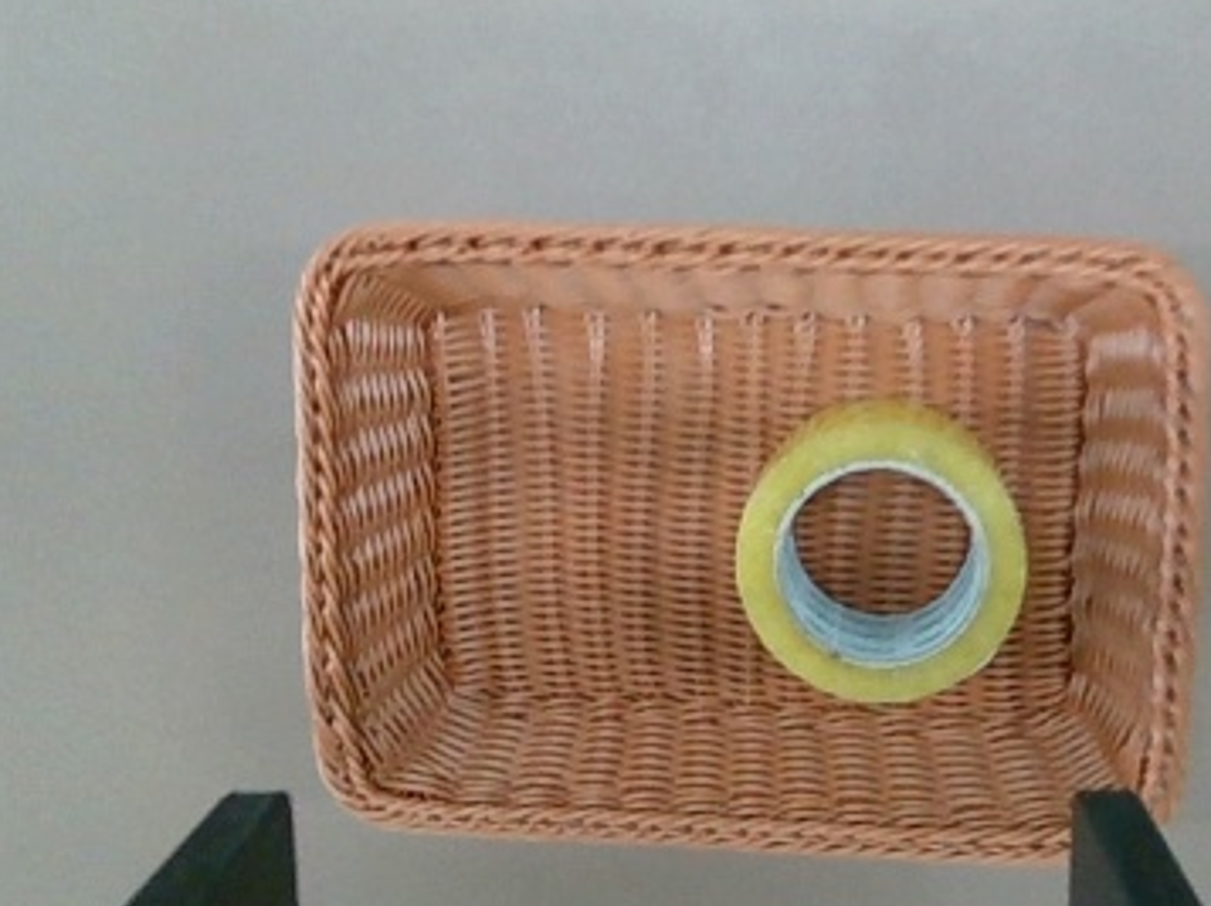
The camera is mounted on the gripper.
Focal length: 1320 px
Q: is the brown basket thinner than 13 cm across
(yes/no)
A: no
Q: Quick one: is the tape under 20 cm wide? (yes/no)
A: yes
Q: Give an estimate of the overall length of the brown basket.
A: 33.9 cm
